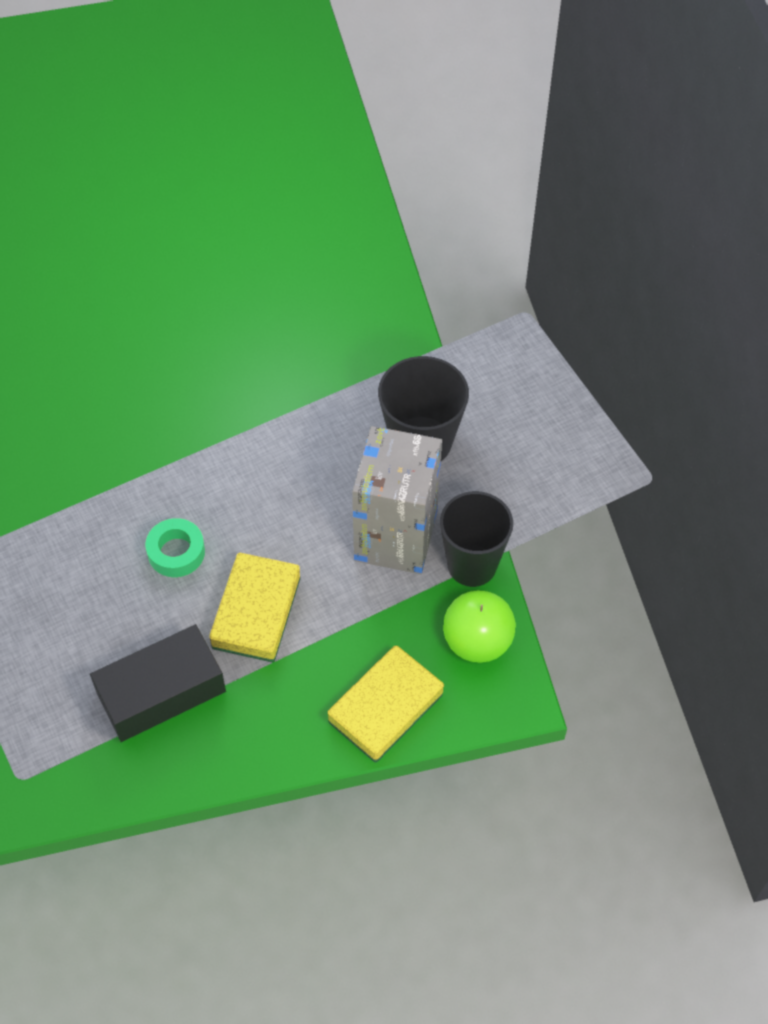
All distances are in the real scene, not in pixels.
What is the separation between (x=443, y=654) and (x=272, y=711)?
17.1 centimetres

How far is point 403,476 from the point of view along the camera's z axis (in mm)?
1409

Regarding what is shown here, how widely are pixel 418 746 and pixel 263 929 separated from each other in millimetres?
762

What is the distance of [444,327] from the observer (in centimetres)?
260.3

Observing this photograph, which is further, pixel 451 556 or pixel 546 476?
pixel 546 476

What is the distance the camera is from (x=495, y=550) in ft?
4.673

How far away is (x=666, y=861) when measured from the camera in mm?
2111

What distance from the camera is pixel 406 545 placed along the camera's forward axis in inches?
57.53

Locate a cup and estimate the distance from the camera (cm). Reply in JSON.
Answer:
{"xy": [475, 532], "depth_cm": 150.1}

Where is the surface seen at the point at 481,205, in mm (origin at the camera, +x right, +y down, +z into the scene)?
(175, -549, 2750)

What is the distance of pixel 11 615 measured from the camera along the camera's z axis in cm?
147.7

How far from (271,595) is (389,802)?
776mm

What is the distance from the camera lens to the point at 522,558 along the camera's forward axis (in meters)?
2.364

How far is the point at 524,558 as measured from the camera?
2364 millimetres

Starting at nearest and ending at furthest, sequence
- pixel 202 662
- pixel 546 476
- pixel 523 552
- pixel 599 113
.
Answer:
pixel 202 662 → pixel 546 476 → pixel 599 113 → pixel 523 552

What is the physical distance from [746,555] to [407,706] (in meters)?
0.618

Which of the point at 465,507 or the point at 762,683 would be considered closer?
the point at 465,507

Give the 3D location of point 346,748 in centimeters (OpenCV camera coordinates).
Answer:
(-3.4, 21.7, 140.7)
